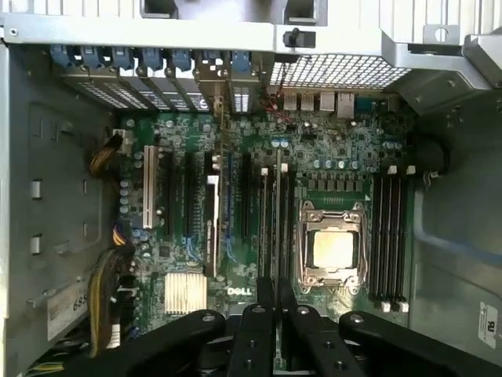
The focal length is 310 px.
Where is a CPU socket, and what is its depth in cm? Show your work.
Location: (332, 236)
Endpoints: (331, 285), (332, 210)
Apparent size = sqrt((332 - 331)^2 + (285 - 210)^2) = 75 px
True size: about 8.2 cm
Depth = focal length * true size / apparent size = 310 * 8.2 / 75 = 33.9 cm
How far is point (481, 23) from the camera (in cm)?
20.1
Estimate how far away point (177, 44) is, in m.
0.181
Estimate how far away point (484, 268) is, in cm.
24.0
